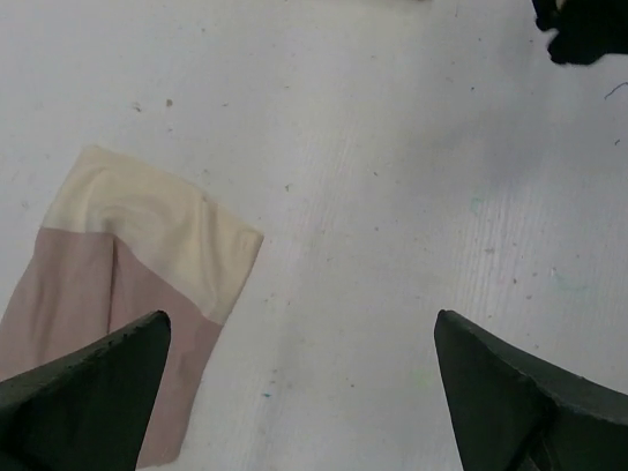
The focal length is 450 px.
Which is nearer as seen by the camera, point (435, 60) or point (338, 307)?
point (338, 307)

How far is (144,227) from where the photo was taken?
35.5cm

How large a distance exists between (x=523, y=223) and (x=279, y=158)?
0.650 feet

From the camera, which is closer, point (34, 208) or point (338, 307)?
point (338, 307)

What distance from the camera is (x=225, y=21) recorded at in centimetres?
39.3

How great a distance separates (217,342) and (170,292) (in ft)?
0.172

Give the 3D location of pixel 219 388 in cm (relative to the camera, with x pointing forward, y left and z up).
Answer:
(33.4, 7.0, -11.4)

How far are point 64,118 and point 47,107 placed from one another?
1.8 centimetres

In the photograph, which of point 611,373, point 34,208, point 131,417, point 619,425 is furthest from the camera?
point 34,208

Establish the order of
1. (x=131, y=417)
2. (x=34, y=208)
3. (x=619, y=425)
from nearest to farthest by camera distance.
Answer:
(x=619, y=425), (x=131, y=417), (x=34, y=208)

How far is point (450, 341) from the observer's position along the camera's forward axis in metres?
0.128

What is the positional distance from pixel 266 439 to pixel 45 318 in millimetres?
189

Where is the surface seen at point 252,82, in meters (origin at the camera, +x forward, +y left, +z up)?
(0.380, 0.052, 0.128)

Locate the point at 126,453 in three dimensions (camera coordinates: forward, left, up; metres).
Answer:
(0.114, 0.048, -0.055)

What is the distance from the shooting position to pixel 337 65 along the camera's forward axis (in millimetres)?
378

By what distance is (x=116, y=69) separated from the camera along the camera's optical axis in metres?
0.391

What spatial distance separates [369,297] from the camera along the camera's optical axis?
0.339m

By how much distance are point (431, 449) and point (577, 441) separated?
282mm

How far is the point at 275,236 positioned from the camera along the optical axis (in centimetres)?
35.4

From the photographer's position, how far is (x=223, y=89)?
381 millimetres

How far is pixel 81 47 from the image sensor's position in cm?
39.8

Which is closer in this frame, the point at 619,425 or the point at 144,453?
the point at 619,425

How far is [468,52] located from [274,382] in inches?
12.14
